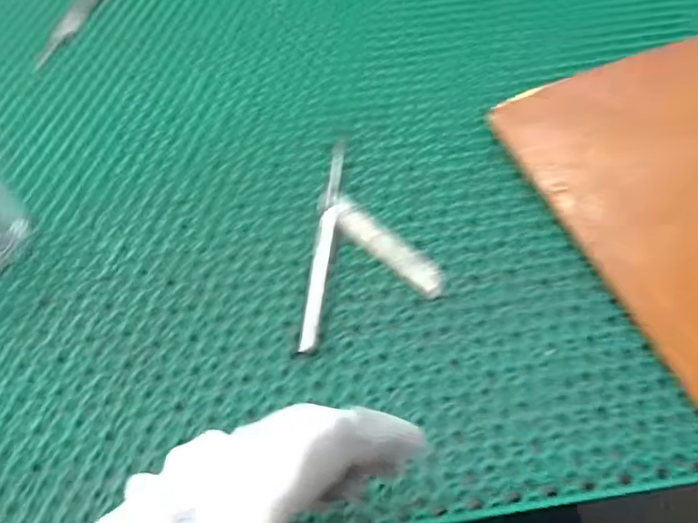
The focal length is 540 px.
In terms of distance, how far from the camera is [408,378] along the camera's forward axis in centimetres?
32.9

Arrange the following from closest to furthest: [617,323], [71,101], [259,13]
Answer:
[617,323], [71,101], [259,13]

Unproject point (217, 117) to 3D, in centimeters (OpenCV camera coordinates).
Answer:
(-10.2, -11.1, 41.0)

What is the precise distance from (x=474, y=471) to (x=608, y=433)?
7.8 cm

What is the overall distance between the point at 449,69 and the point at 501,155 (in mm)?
91

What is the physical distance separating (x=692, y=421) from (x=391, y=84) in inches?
11.70

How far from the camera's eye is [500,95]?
1.451 ft

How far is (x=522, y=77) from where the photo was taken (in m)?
0.455

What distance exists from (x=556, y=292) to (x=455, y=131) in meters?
0.140

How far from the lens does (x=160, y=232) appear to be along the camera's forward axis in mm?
356

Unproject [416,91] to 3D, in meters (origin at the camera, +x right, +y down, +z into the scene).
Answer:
(0.050, -0.131, 0.437)

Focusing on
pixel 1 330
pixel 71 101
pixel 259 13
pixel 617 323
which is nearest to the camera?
pixel 1 330

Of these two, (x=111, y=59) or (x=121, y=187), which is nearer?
(x=121, y=187)

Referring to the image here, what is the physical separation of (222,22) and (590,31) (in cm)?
30.7

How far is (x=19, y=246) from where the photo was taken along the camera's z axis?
0.338m

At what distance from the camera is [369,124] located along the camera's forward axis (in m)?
0.419

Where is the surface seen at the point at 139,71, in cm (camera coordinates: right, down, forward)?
(-17.0, -15.4, 42.5)

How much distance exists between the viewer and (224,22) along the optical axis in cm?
46.1

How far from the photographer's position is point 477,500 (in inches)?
11.88

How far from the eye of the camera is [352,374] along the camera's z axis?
32.7 cm

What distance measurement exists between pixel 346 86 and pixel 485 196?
14.0 cm

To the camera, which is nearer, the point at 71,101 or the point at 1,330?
the point at 1,330

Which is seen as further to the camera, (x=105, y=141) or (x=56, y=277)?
(x=105, y=141)
